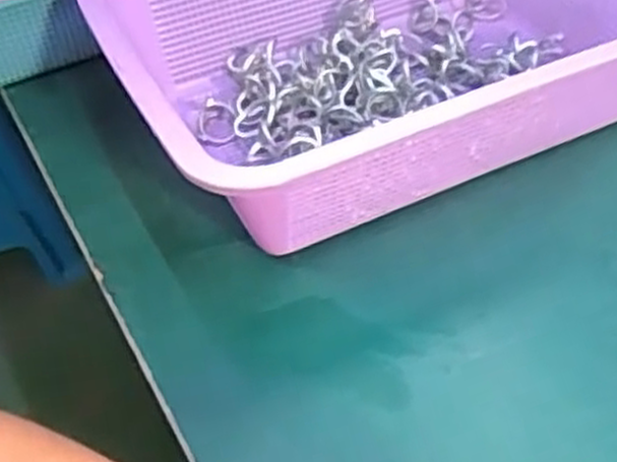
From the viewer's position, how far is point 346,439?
34.4 centimetres

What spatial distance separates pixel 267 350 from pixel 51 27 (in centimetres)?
26.1

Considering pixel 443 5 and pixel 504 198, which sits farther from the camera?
pixel 443 5

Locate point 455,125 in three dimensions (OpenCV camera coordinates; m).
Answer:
(0.067, -0.048, 0.368)

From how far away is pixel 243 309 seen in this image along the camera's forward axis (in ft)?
1.303

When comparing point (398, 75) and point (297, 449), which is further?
point (398, 75)

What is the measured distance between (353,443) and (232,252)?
0.128 metres

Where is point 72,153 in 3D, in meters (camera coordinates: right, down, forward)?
(-0.135, -0.044, 0.489)

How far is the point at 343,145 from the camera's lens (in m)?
0.348

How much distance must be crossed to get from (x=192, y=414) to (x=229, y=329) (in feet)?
0.153

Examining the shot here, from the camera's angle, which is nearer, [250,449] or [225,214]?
[250,449]

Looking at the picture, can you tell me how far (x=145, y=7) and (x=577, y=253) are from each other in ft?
0.929

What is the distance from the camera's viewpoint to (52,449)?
11.14 inches

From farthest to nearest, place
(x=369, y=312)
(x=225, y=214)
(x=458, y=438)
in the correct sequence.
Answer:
(x=225, y=214) > (x=369, y=312) > (x=458, y=438)

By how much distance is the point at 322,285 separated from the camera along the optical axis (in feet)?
1.315

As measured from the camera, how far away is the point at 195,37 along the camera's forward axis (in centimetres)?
51.2

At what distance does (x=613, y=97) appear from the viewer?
0.437 meters

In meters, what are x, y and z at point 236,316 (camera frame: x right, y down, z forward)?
(-0.034, 0.041, 0.395)

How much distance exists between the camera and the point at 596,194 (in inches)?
17.03

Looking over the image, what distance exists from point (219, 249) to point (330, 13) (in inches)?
7.87

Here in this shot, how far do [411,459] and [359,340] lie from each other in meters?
0.064

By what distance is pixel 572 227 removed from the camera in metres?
0.416

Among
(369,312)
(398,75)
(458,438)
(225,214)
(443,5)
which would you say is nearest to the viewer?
(458,438)
